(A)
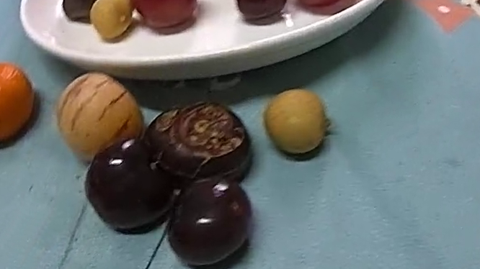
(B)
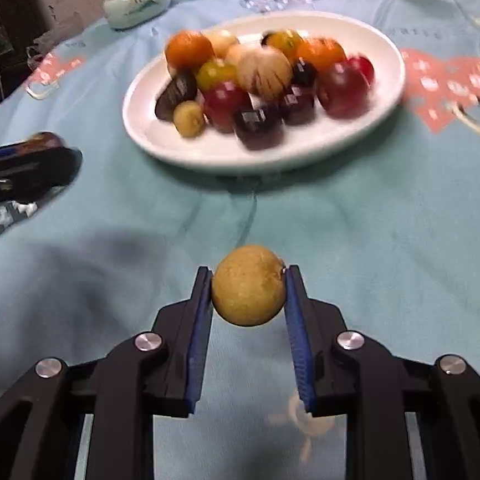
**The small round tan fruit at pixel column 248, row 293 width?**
2.5 cm

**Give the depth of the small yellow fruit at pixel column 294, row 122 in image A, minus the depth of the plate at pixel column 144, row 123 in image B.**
-11.7 cm

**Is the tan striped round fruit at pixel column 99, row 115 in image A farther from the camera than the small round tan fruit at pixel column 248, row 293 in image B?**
yep

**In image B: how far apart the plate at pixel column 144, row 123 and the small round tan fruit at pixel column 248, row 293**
23.0 cm

